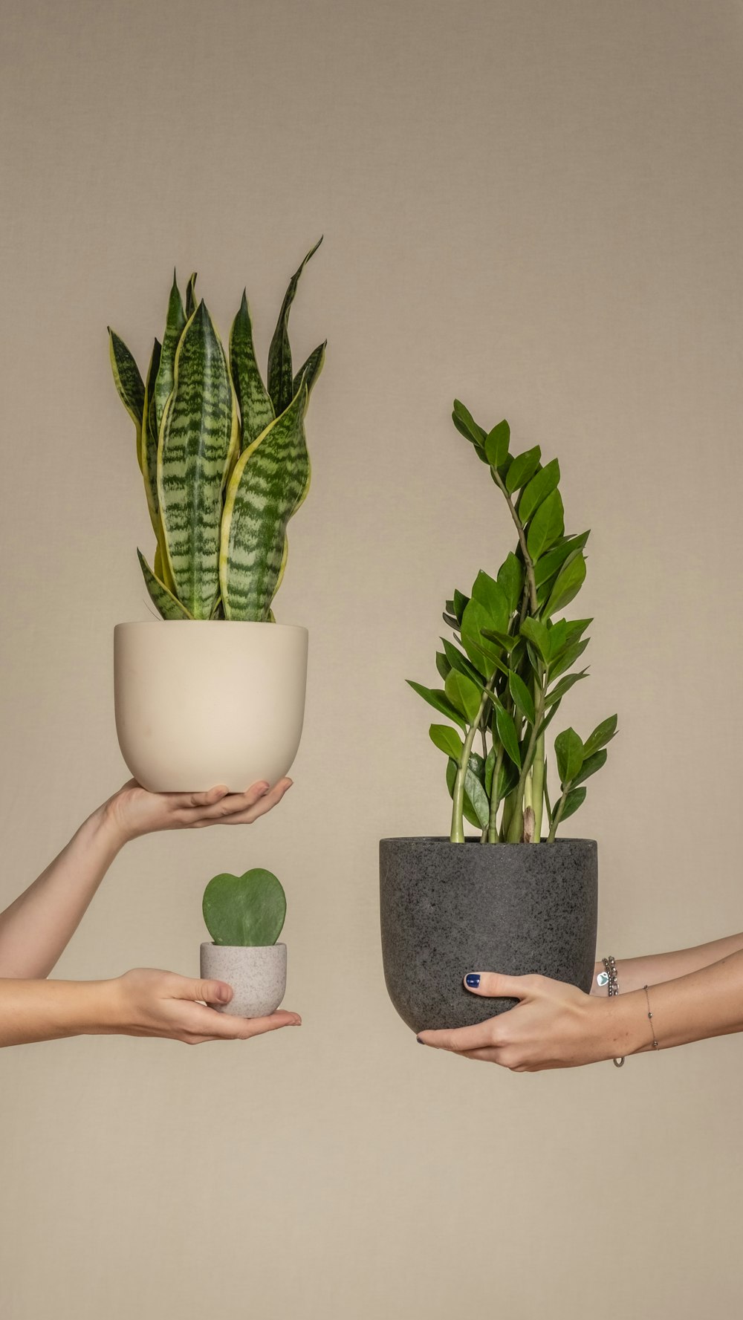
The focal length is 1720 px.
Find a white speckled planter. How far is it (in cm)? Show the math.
Location: (247, 976)
Opposite edges: (200, 949), (282, 995)
Span in pixels = sqrt((282 - 200)^2 + (995 - 949)^2) = 94 px
Physical span: about 9.1 cm
Distance = focal length * physical span / span in pixels = 1720 * 9.1 / 94 = 166.5 cm
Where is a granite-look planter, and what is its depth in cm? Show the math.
Location: (482, 920)
Opposite edges: (382, 949), (595, 888)
Span in pixels = sqrt((595 - 382)^2 + (949 - 888)^2) = 222 px
Physical span: about 20.5 cm
Distance = focal length * physical span / span in pixels = 1720 * 20.5 / 222 = 158.8 cm
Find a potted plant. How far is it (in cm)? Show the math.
Location: (501, 769)
Opposite edges: (470, 1023), (539, 448)
Span in pixels = sqrt((539 - 470)^2 + (1023 - 448)^2) = 579 px
Physical span: about 55.0 cm
Distance = focal length * physical span / span in pixels = 1720 * 55.0 / 579 = 163.4 cm
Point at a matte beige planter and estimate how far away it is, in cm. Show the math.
Location: (209, 701)
Opposite edges: (117, 708), (304, 694)
Span in pixels = sqrt((304 - 117)^2 + (708 - 694)^2) = 188 px
Physical span: about 17.7 cm
Distance = focal length * physical span / span in pixels = 1720 * 17.7 / 188 = 161.9 cm
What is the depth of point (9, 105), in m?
2.473
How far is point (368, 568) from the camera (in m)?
2.435
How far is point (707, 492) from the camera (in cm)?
244.2
